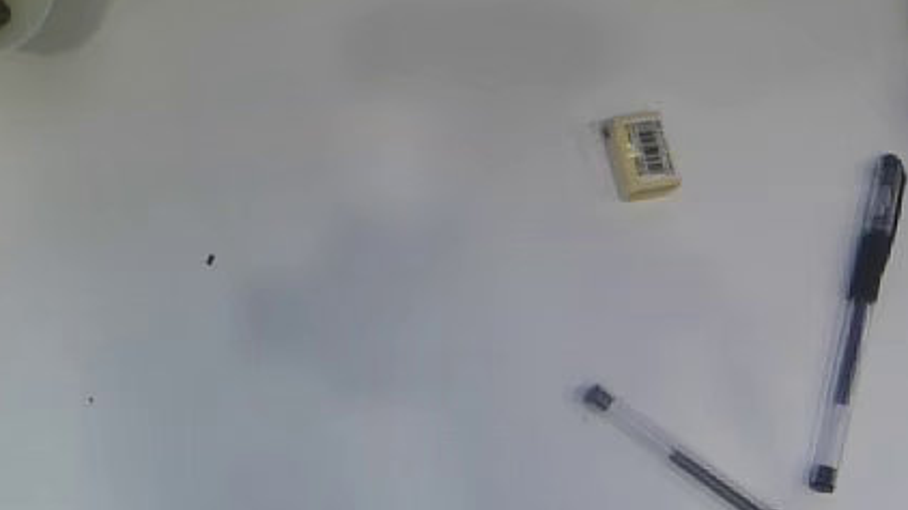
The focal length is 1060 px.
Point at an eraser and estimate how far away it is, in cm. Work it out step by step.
Location: (640, 156)
Edges: (625, 115), (652, 196)
Size in the image = sqrt((652 - 625)^2 + (196 - 115)^2) = 85 px
True size ≈ 3.5 cm
Depth = focal length * true size / size in the image = 1060 * 3.5 / 85 = 43.6 cm
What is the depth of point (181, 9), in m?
0.401
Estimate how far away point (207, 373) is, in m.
0.372
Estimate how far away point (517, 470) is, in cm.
38.8
